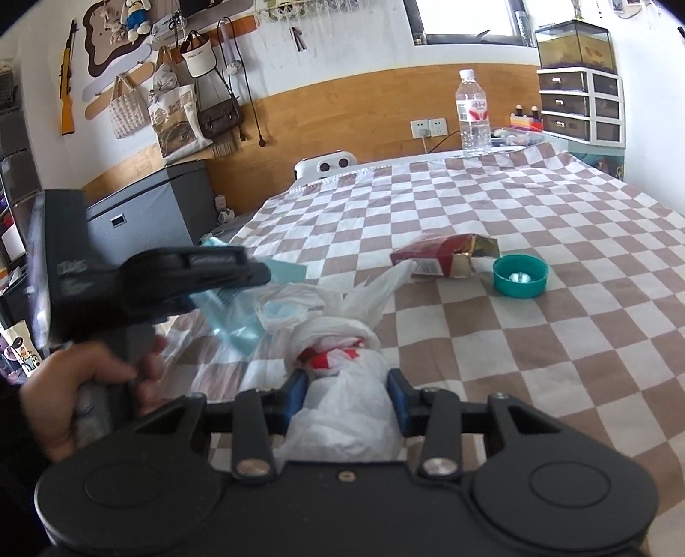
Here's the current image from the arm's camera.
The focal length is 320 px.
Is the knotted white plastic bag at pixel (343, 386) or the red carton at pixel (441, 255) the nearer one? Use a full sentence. In the comparison between the knotted white plastic bag at pixel (343, 386) and the red carton at pixel (441, 255), the closer to the camera is the knotted white plastic bag.
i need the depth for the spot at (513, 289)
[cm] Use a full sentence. The camera depth at the spot at (513, 289) is 23.6 centimetres.
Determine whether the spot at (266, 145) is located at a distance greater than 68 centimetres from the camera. yes
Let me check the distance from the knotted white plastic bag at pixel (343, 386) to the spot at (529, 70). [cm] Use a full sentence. In the real scene, the knotted white plastic bag at pixel (343, 386) and the spot at (529, 70) are separated by 180.6 centimetres, point to point.
